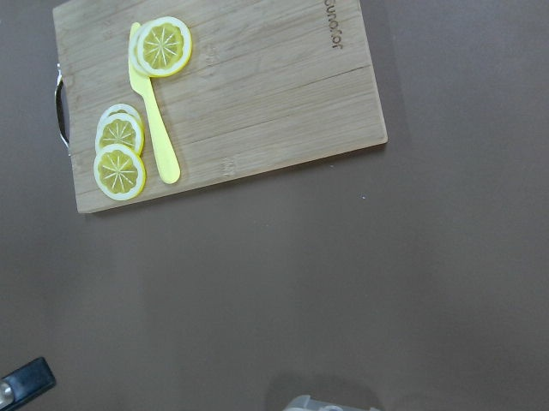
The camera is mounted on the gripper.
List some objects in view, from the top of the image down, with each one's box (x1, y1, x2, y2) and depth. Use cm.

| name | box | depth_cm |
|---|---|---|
| wooden cutting board | [53, 0, 387, 212] | 35.9 |
| lemon slice | [136, 16, 192, 77] | 38.5 |
| lemon slice | [128, 21, 153, 76] | 40.0 |
| yellow plastic knife | [128, 22, 181, 184] | 38.2 |
| lemon slice | [99, 104, 143, 128] | 40.8 |
| lemon slice | [95, 113, 143, 155] | 40.3 |
| lemon slice | [94, 144, 146, 200] | 39.9 |

